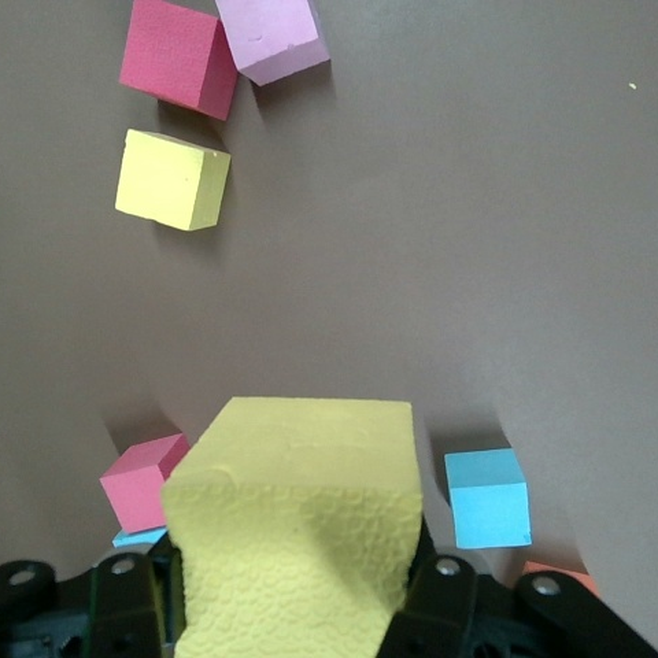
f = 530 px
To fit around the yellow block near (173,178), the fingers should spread 8 cm.
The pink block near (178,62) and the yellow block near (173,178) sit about 8 cm from each other.
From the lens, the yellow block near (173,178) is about 38 cm away.
